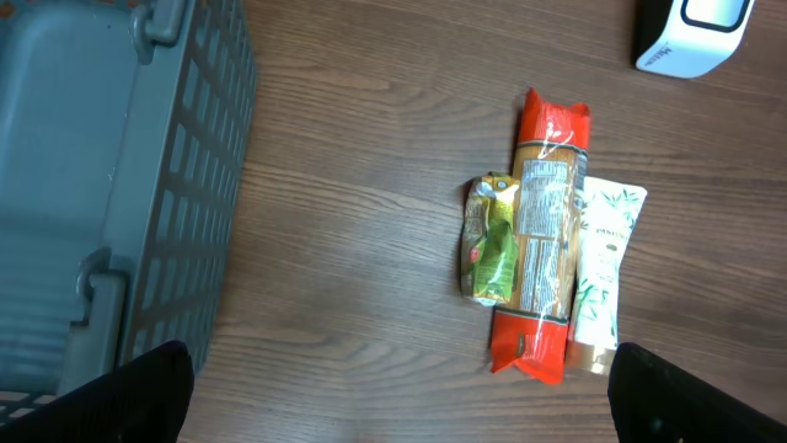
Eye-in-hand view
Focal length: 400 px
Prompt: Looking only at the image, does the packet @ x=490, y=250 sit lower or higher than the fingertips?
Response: higher

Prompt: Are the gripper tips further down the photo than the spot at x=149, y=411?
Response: no

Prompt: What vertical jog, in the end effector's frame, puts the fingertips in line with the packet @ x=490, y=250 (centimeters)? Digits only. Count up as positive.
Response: -12.3

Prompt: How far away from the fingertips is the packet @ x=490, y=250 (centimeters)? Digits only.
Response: 30.8

